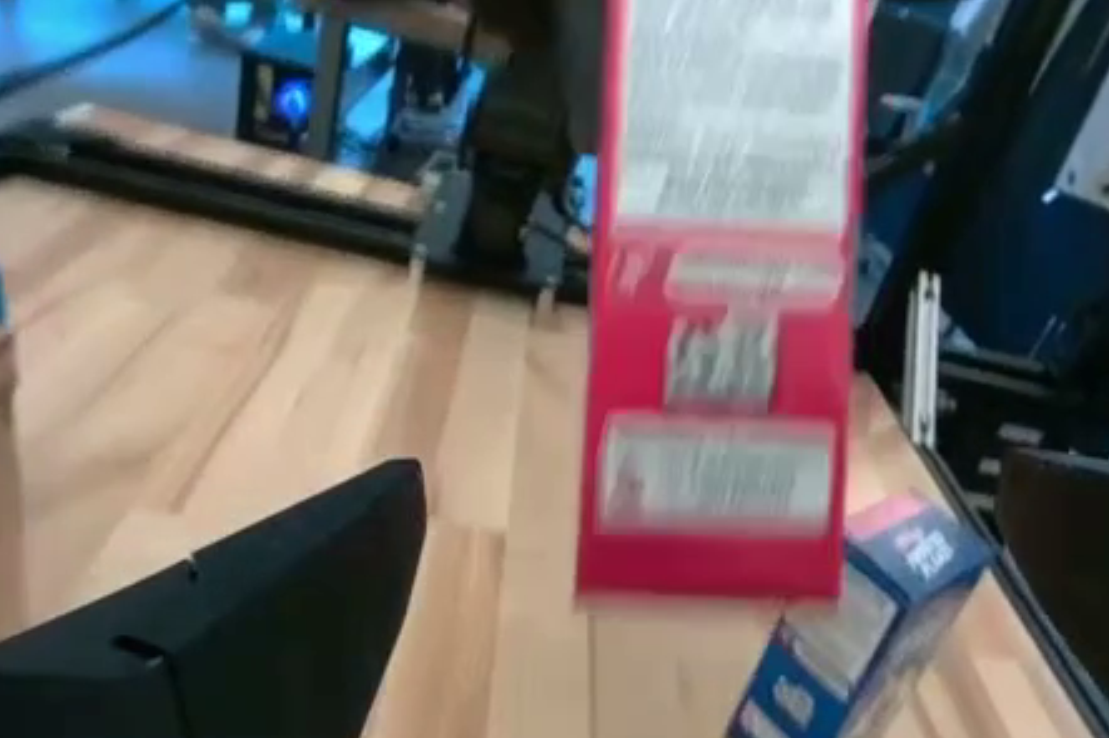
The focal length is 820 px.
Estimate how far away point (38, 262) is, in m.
0.535
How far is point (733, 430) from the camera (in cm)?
13.1
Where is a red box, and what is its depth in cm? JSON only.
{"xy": [728, 247], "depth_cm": 13.1}
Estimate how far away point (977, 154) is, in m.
0.697
